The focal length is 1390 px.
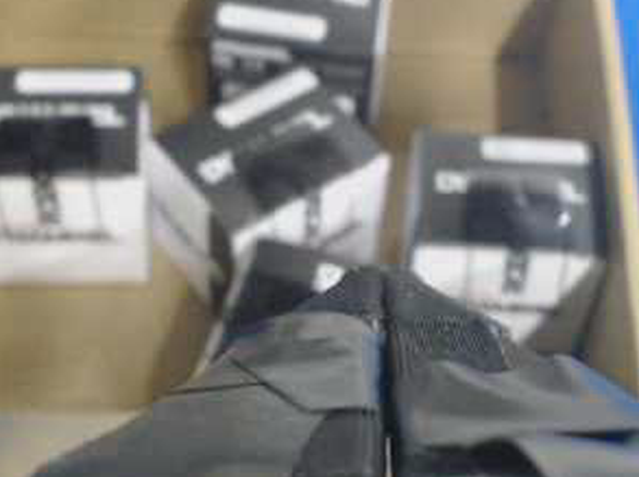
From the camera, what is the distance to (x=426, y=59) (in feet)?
1.658

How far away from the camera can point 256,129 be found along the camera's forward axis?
1.378 ft

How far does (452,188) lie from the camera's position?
1.341 ft

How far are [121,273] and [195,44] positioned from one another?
0.106 m

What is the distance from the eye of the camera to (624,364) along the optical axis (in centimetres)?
37.5

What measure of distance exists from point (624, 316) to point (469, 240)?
49mm

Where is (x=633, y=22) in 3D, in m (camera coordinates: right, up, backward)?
(0.120, 0.083, -0.524)

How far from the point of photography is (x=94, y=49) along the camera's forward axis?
502mm

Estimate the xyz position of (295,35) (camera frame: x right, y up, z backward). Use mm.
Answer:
(-8, 65, -445)

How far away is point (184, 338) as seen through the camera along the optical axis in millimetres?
427

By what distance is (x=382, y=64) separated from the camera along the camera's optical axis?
50.2cm

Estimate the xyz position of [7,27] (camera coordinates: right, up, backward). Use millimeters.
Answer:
(-110, 75, -499)

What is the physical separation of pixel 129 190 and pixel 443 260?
94 mm

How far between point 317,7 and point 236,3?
0.026 m

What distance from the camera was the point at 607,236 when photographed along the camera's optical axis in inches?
15.77

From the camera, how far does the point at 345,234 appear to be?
1.405 feet
